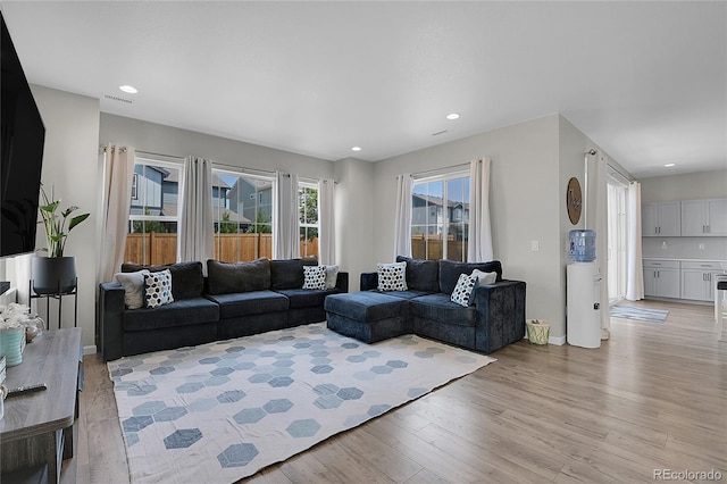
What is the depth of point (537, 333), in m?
3.888
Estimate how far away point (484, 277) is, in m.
3.911
